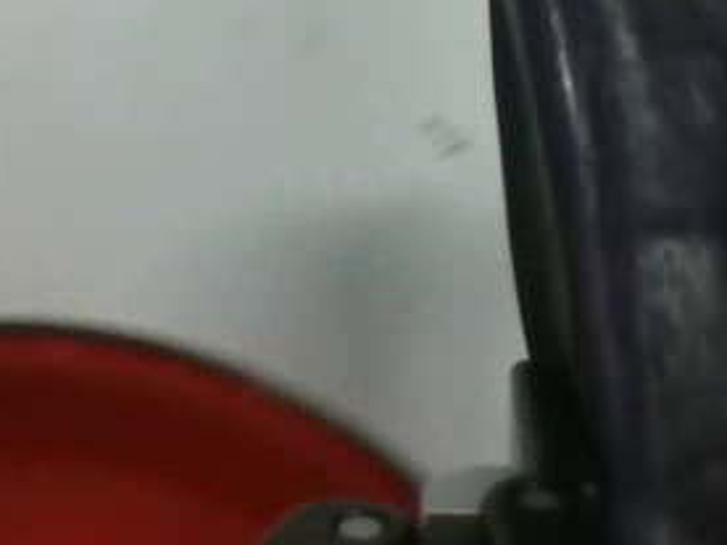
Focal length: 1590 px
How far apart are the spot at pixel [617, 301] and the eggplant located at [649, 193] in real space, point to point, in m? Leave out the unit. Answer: 0.011
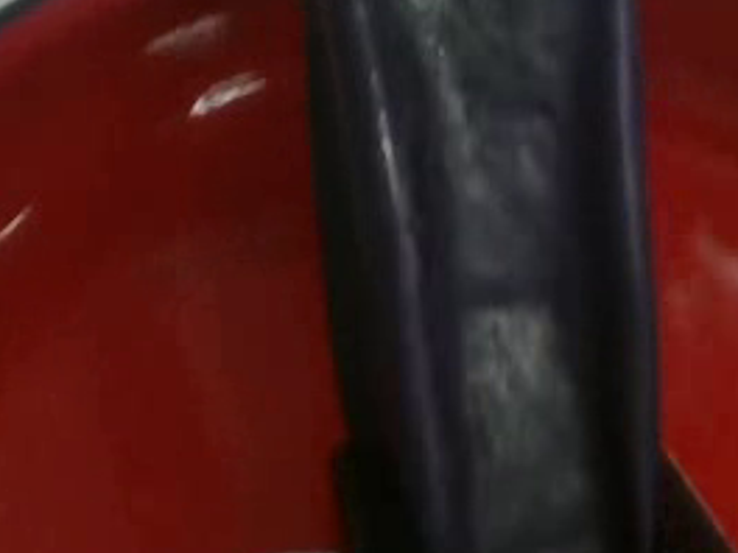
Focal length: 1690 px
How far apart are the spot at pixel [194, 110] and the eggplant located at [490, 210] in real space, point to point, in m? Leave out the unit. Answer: 0.126
